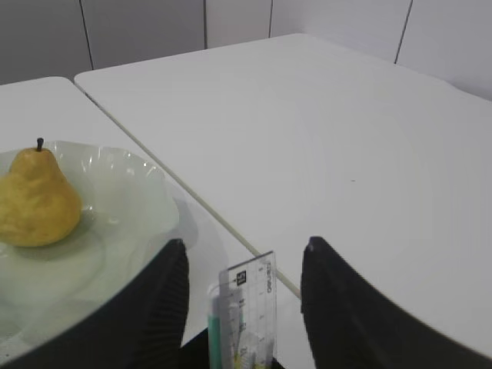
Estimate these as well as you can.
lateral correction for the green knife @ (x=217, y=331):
Left.
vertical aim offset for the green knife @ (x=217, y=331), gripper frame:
1.9 inches down.
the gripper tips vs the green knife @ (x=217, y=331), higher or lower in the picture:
Higher.
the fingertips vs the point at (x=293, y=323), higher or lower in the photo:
Higher.
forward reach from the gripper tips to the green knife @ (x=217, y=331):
0.5 inches.
